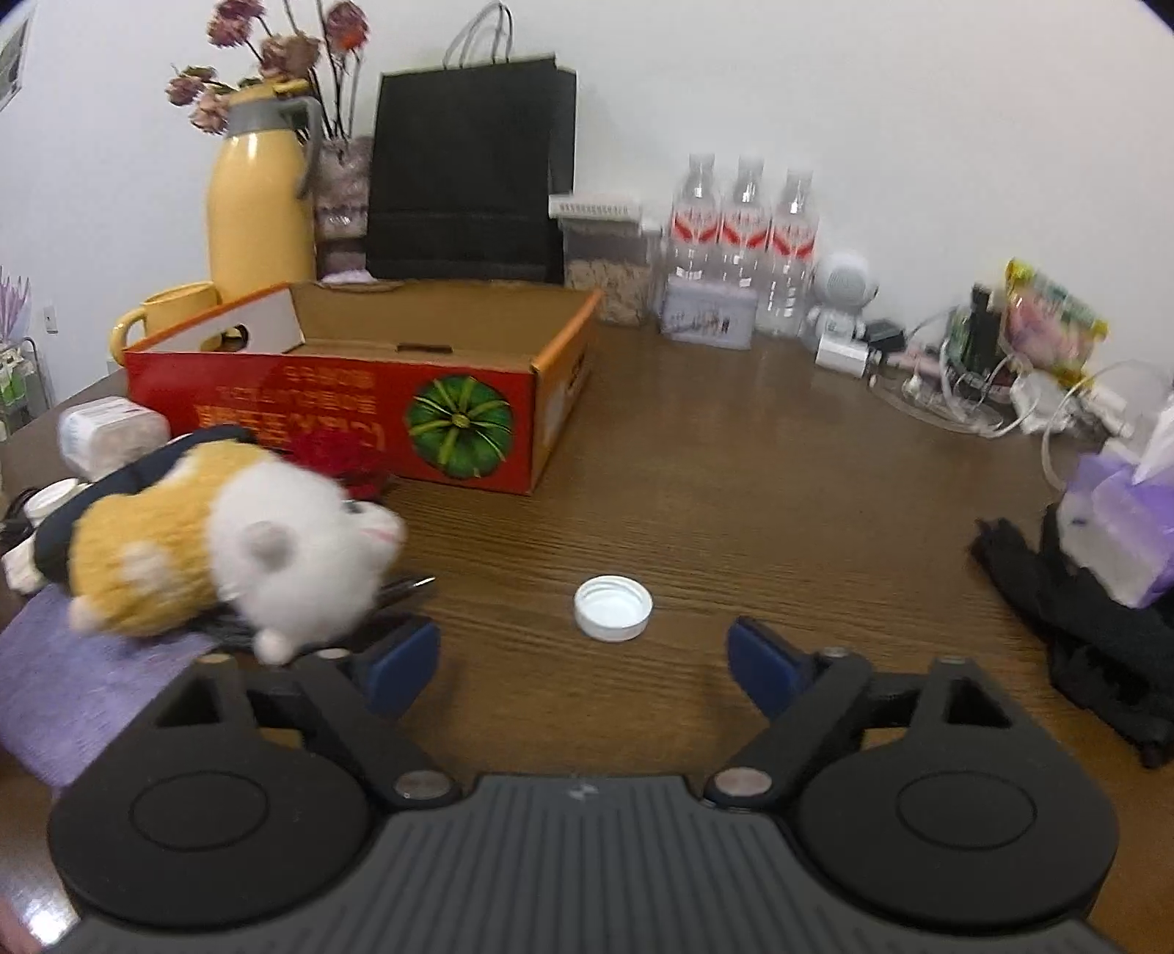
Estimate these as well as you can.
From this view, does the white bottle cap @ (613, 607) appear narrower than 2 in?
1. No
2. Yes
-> 2
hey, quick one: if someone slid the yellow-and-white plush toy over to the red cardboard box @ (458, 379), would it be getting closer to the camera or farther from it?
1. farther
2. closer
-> 1
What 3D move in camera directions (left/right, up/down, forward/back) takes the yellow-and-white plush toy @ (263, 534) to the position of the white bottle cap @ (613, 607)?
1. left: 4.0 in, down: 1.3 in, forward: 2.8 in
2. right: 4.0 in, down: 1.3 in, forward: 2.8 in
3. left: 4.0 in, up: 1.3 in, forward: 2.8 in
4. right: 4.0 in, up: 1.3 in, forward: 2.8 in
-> 2
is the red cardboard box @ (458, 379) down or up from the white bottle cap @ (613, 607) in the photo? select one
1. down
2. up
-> 2
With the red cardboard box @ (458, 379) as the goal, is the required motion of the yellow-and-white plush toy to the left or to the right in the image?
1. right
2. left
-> 1
